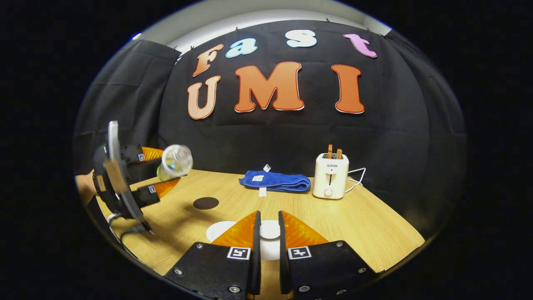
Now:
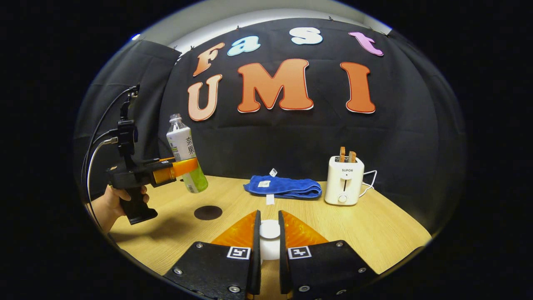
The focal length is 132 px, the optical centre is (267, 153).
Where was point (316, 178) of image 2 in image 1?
[306, 174]
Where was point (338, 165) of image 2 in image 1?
[324, 161]
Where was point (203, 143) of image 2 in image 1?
[202, 140]
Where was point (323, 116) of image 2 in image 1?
[313, 116]
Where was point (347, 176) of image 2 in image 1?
[331, 171]
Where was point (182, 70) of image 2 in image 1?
[182, 70]
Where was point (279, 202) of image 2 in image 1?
[271, 195]
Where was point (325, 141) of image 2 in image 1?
[315, 140]
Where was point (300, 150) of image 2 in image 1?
[291, 147]
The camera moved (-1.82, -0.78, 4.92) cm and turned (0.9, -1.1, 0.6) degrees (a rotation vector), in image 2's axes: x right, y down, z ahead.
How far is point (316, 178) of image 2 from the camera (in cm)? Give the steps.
In image 1: (306, 174)
Lens distortion: small
Corrected for the turn = (306, 174) rotated by (-0.9, 1.1, -0.6) degrees = (309, 176)
Parallax in x = 309 - 316 = -7 px, too small to triangulate
Depth ~ 57.1 cm
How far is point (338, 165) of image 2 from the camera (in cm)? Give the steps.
In image 1: (324, 161)
Lens distortion: too large to triangulate
Depth ~ 35.9 cm
